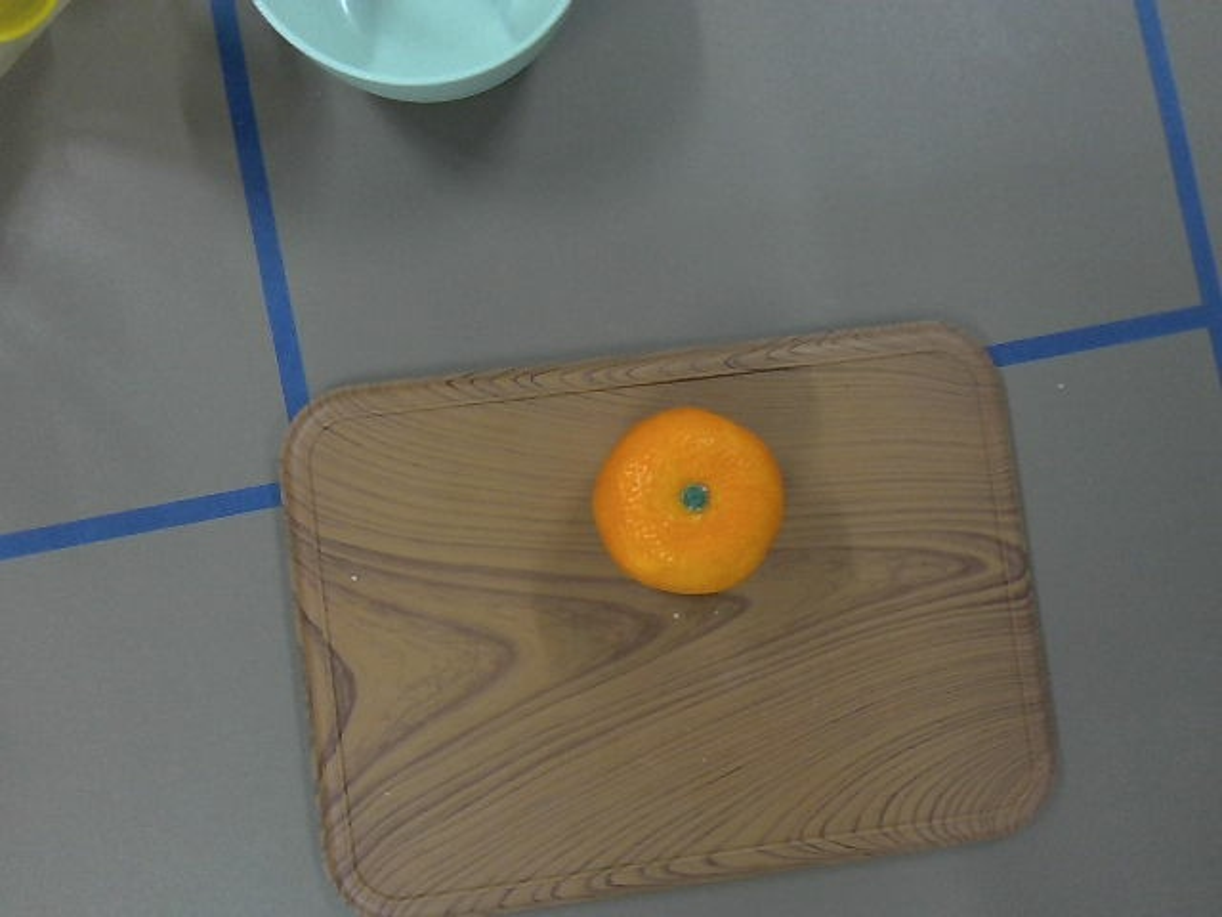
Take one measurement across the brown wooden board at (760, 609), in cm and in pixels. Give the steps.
Actual span: about 30.0 cm
Endpoints: (303, 665), (1031, 577)
Span in pixels = sqrt((1031 - 303)^2 + (665 - 577)^2) = 733 px
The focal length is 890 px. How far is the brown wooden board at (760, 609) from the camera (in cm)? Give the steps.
Distance = focal length * actual span / span in pixels = 890 * 30.0 / 733 = 36.4 cm
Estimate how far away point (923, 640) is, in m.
0.366
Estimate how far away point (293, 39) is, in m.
0.316
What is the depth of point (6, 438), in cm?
35.5
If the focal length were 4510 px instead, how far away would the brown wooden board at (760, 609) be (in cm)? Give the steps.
Distance = focal length * actual span / span in pixels = 4510 * 30.0 / 733 = 184.6 cm
